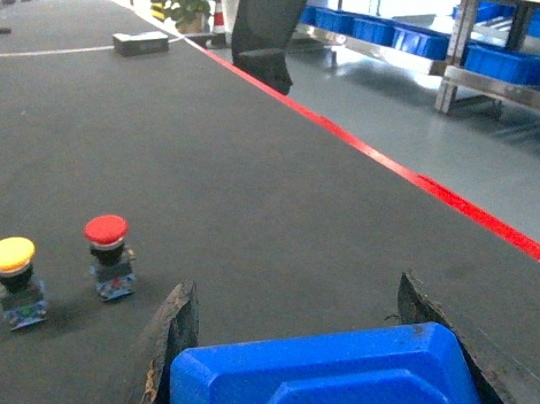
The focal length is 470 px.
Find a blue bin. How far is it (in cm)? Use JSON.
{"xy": [338, 398], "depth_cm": 6.1}
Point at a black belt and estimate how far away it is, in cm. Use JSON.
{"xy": [256, 197], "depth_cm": 63.6}
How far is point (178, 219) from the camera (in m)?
0.580
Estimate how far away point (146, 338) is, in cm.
7.9
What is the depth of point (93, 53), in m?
1.268
